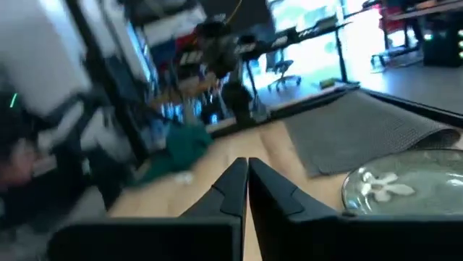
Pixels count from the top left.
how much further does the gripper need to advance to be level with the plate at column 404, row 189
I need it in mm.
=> 170 millimetres
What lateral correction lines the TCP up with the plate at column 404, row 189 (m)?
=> 0.223 metres right
